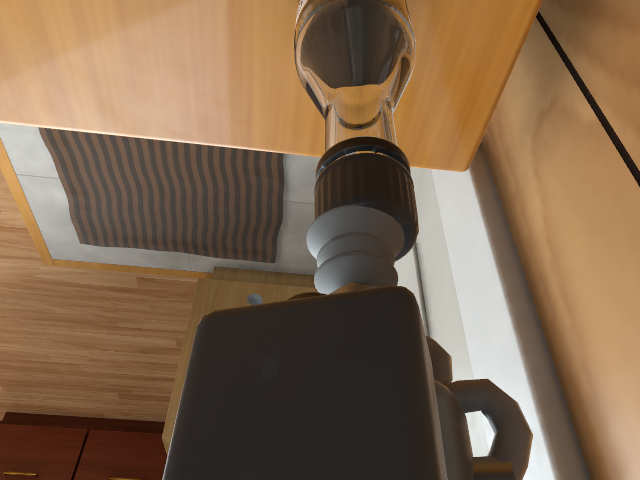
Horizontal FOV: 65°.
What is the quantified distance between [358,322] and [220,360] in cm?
1.9

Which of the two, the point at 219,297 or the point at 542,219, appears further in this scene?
the point at 219,297

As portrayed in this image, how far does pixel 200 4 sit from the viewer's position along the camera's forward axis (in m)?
0.272

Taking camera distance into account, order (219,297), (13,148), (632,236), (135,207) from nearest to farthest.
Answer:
(632,236), (13,148), (135,207), (219,297)

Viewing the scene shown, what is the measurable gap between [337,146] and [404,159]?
0.73 inches

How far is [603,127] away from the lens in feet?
0.882

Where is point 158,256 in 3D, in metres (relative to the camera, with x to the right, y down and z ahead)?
(-0.512, 0.052, 1.595)

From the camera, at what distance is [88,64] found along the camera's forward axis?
299 millimetres

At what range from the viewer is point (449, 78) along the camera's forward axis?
11.88 inches

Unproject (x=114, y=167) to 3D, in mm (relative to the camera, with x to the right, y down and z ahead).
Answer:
(-540, -190, 1322)

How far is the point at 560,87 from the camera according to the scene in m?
0.313

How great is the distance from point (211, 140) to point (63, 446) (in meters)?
2.563

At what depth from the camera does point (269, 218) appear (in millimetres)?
1450

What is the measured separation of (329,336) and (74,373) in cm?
245.4

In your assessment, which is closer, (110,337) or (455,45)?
(455,45)

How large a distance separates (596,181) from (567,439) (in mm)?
136

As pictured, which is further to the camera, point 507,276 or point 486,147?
point 486,147

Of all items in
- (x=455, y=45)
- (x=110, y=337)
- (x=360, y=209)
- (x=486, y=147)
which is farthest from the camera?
(x=110, y=337)

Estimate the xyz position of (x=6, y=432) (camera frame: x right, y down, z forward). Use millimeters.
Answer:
(-1490, 915, 2394)

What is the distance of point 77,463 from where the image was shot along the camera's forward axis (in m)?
2.358

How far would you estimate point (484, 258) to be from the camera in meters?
0.359

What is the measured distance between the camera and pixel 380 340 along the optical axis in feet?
0.201

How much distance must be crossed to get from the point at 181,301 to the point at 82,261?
35.0cm
